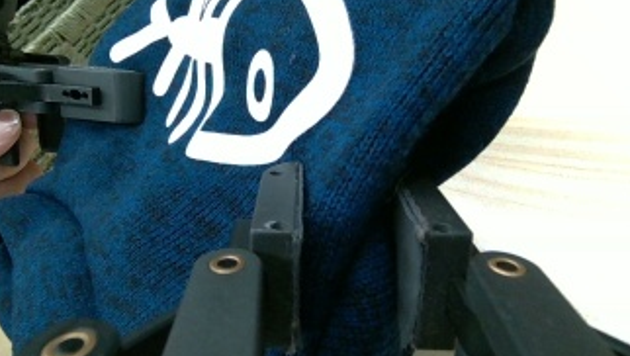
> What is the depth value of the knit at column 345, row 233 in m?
0.087
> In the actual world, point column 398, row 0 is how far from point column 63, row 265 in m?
0.151
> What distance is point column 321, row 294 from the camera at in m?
0.087
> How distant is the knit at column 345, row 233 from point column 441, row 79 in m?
0.036
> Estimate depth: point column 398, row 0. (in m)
0.097
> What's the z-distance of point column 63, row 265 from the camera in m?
0.160
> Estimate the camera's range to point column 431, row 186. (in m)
0.091
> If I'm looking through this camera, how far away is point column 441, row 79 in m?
0.084
